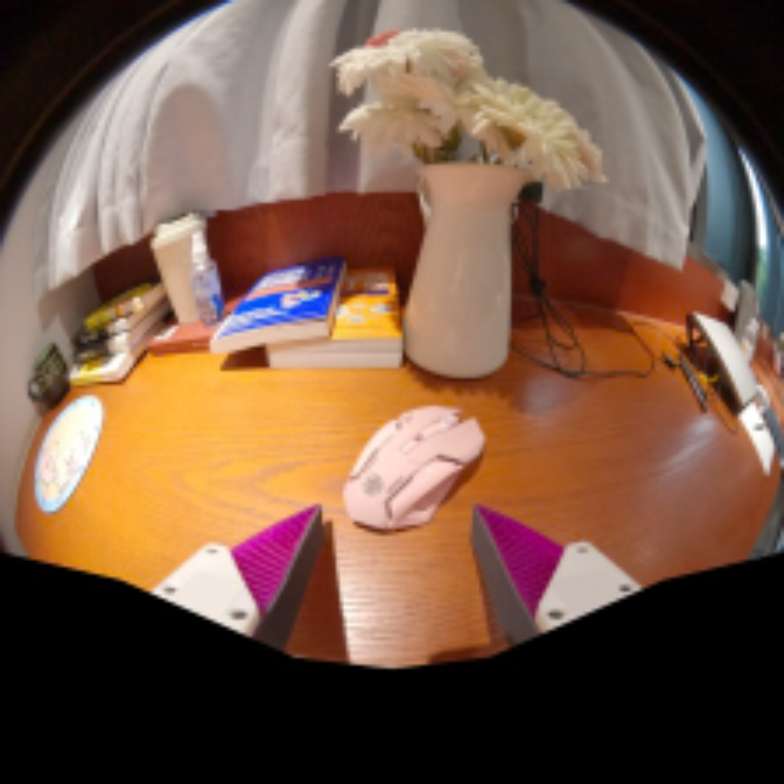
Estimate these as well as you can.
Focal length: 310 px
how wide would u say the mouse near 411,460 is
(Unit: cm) roughly 6.6 centimeters
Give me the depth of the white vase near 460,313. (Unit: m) roughly 0.280 meters
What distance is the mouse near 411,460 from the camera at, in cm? roughly 19.9 centimeters
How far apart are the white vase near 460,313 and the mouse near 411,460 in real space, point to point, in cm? roughly 15.3 centimeters
